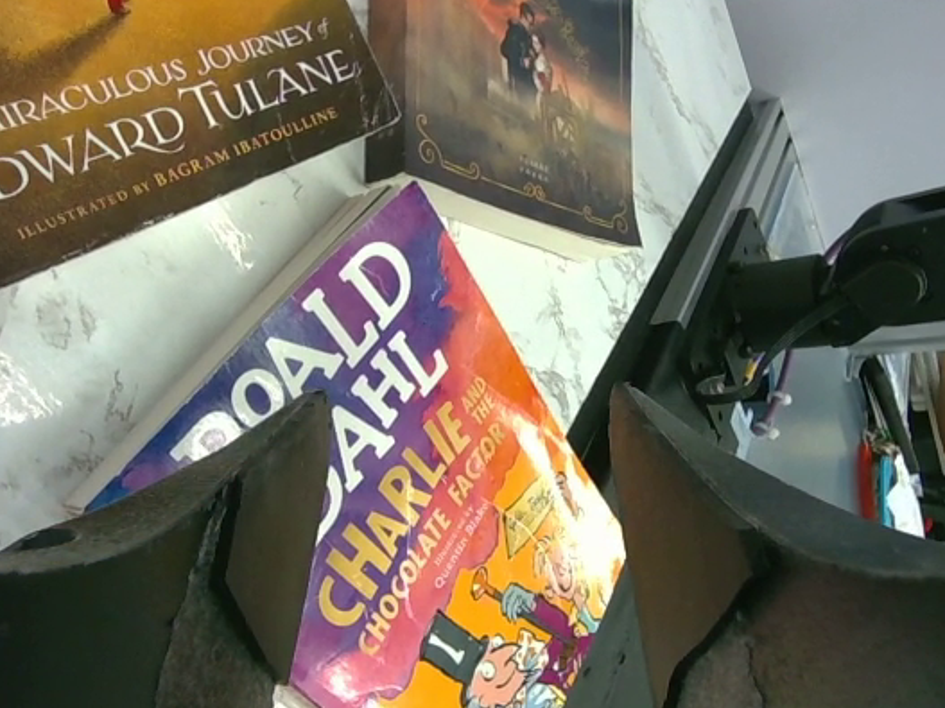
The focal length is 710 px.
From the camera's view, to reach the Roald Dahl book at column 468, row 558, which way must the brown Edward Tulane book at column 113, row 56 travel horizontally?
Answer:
right
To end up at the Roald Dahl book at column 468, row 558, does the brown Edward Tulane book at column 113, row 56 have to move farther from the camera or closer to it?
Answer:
farther
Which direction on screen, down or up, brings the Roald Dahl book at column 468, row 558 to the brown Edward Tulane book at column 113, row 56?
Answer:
up
